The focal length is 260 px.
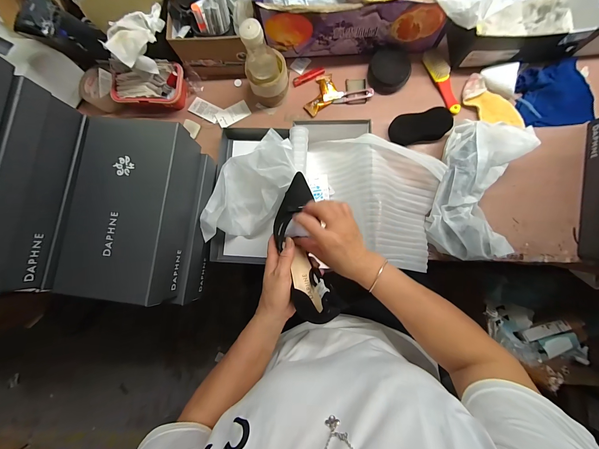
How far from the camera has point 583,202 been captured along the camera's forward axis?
1.820ft

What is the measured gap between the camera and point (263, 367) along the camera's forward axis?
0.39 metres

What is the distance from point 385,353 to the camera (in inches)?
13.87

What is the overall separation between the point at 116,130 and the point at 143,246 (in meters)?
0.20

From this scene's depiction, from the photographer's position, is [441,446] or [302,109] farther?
[302,109]

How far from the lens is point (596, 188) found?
0.54 m

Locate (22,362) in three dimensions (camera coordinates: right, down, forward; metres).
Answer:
(-1.280, 0.638, 1.216)

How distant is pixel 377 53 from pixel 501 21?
11.02 inches

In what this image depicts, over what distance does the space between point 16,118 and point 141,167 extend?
15.4cm

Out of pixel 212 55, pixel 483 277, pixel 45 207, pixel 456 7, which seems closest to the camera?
pixel 45 207

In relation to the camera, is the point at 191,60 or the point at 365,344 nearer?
the point at 365,344

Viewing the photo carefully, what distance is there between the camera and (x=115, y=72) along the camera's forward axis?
0.62 m

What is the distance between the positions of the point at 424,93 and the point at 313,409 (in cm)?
66.2

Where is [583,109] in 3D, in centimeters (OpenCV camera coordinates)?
(62.0, -25.1, 57.4)

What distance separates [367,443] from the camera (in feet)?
0.74

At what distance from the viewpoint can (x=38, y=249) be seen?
411 mm

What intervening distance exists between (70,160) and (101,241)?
15.5cm

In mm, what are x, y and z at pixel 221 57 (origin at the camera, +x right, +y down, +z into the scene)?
(-180, -385, 606)

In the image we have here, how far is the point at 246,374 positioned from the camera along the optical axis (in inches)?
14.84

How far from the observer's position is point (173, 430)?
32.4 cm

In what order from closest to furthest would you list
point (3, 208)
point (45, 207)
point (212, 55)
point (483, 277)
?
point (3, 208), point (45, 207), point (212, 55), point (483, 277)

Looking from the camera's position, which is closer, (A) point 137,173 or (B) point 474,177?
(A) point 137,173

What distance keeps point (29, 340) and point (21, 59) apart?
132.4 cm
